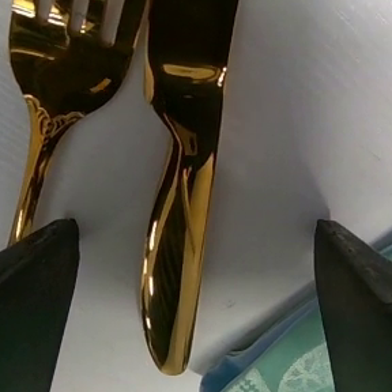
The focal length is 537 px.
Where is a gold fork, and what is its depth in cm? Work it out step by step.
Location: (48, 71)
Edges: (10, 35), (133, 45)
Apparent size = sqrt((133 - 10)^2 + (45 - 35)^2) = 123 px
Physical size ≈ 2.7 cm
Depth = focal length * physical size / apparent size = 537 * 2.7 / 123 = 11.8 cm
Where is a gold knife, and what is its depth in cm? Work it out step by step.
Location: (192, 44)
Edges: (146, 96), (221, 108)
Apparent size = sqrt((221 - 146)^2 + (108 - 96)^2) = 76 px
Physical size ≈ 1.8 cm
Depth = focal length * physical size / apparent size = 537 * 1.8 / 76 = 12.7 cm
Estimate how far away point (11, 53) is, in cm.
11.7
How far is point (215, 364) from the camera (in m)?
0.184
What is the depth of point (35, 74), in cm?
12.0
